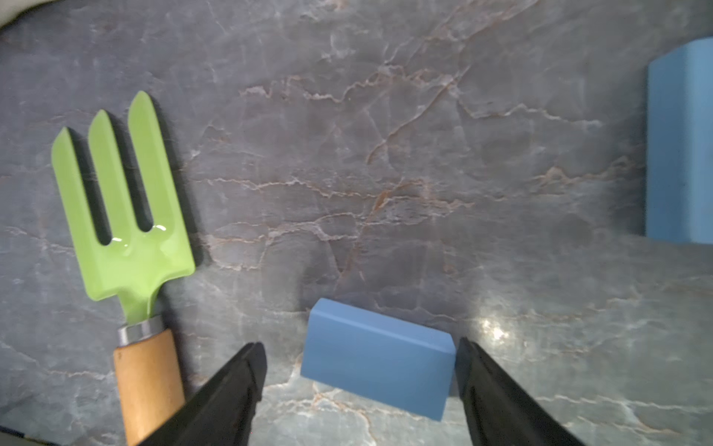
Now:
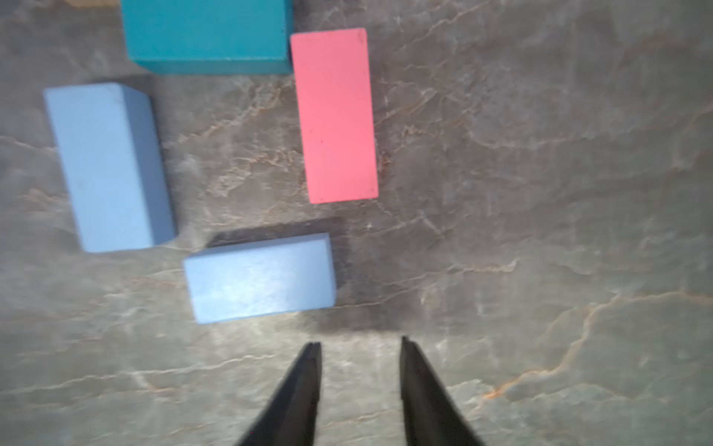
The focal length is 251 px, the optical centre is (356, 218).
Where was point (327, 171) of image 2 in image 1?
out of view
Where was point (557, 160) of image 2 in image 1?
out of view
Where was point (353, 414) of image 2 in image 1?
out of view
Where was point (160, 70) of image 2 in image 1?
out of view
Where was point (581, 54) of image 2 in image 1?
out of view
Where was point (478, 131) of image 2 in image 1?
out of view
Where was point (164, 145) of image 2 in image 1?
out of view
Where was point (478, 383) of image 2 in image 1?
out of view
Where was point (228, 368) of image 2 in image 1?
out of view
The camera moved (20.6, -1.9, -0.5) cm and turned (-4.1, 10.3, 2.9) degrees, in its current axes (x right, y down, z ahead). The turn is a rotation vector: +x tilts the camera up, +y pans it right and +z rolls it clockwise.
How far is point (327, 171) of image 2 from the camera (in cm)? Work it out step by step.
In image 1: out of view, so can't triangulate
Depth by eye ≈ 10.2 cm
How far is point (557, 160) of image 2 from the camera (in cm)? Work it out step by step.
In image 1: out of view, so can't triangulate
Depth by eye ≈ 11.9 cm
